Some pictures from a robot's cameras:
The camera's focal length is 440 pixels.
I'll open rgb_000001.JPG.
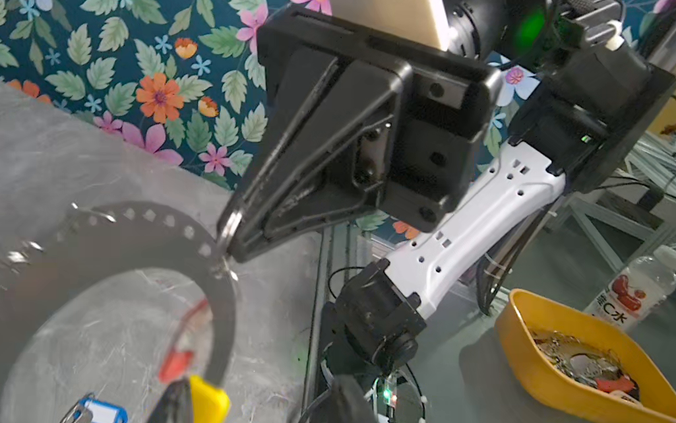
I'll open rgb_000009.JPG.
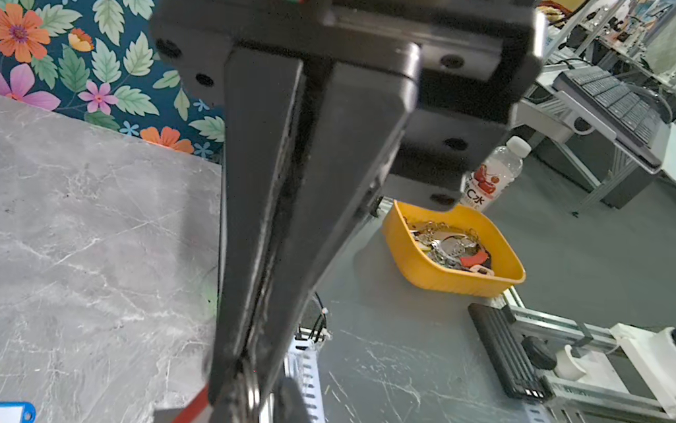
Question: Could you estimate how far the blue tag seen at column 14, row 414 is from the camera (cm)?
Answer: 36.8 centimeters

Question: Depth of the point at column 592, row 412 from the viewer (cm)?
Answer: 81.7 centimeters

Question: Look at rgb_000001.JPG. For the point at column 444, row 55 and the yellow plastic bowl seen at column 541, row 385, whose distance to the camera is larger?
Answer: The yellow plastic bowl seen at column 541, row 385

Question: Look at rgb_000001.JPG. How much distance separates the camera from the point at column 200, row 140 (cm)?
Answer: 77.9 centimeters

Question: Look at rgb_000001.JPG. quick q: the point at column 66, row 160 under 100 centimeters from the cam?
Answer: Yes

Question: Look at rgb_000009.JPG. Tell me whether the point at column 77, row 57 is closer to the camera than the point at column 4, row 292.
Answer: No

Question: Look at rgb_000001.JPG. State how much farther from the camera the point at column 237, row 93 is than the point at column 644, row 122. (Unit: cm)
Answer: 27.8 centimeters

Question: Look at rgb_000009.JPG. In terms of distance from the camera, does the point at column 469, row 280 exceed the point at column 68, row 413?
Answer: Yes

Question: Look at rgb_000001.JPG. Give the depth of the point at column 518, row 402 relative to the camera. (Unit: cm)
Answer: 70.0 centimeters

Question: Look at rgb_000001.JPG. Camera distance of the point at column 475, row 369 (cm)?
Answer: 70.6 centimeters

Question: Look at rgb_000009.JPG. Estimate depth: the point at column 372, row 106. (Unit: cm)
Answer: 10.9 centimeters

